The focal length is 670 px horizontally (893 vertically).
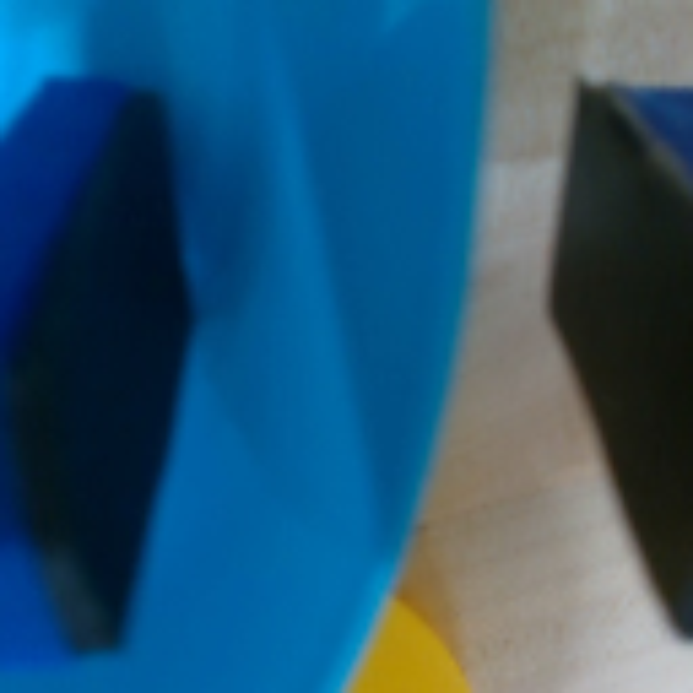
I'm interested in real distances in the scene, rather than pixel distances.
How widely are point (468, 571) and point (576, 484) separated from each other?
0.072 feet

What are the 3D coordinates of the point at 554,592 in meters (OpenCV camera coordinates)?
(0.039, 0.035, 0.125)

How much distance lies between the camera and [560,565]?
0.401 ft

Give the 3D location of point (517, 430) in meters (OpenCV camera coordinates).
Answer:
(0.027, 0.010, 0.107)

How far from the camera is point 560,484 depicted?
0.114 meters

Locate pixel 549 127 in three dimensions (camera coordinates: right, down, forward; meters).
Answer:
(0.026, -0.021, 0.086)

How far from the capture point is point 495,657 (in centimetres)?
13.1

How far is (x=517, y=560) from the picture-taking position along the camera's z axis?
4.73 inches

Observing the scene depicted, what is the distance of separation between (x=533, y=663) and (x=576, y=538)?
2.6 cm

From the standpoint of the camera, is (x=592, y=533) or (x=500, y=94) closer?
(x=500, y=94)

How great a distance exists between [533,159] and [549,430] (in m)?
0.036

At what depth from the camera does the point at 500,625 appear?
12.7cm

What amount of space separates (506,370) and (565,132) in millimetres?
28

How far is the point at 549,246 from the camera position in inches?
3.68

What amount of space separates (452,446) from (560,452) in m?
0.019

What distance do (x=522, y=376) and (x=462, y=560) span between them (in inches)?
1.19

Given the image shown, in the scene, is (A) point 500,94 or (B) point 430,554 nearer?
(A) point 500,94

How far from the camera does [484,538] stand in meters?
0.117

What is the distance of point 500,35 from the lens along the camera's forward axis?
8.0 cm

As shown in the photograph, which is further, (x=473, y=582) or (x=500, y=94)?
(x=473, y=582)

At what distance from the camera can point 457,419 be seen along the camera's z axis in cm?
10.5
